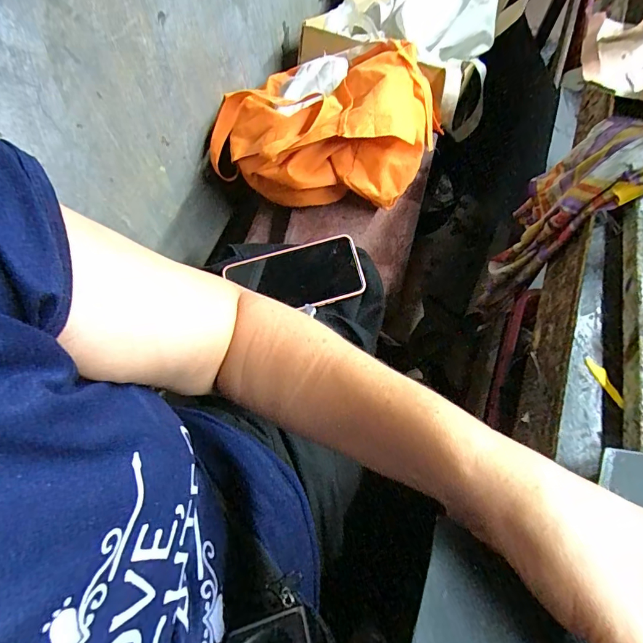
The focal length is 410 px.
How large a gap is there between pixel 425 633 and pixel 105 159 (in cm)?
50.0

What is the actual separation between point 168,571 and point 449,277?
1217mm

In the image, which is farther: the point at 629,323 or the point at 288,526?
the point at 288,526

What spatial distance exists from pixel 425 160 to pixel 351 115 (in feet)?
0.476

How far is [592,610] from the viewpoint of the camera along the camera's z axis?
14.2cm

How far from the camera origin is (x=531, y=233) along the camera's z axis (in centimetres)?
42.9

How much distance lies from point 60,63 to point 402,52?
1.218 feet

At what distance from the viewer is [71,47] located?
37.5 cm

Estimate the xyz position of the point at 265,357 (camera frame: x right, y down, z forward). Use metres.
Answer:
(-0.037, 0.024, 0.268)

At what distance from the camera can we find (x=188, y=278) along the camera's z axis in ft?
0.905

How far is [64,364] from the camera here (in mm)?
178

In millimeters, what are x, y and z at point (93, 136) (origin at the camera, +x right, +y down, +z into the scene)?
(-238, -193, 426)

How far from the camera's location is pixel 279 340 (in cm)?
26.6

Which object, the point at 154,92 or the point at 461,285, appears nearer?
the point at 154,92

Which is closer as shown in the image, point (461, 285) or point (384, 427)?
point (384, 427)

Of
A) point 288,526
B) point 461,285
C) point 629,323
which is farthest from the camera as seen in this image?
point 461,285

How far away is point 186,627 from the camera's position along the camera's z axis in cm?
22.4

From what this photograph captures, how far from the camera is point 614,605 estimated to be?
0.140 meters

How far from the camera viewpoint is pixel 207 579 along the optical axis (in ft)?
0.805

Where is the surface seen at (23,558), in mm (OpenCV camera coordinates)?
(-107, 85, 146)

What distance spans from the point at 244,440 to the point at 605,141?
44.7 cm

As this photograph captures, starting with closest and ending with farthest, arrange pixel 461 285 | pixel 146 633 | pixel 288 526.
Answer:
1. pixel 146 633
2. pixel 288 526
3. pixel 461 285

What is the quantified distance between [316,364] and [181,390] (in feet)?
0.345
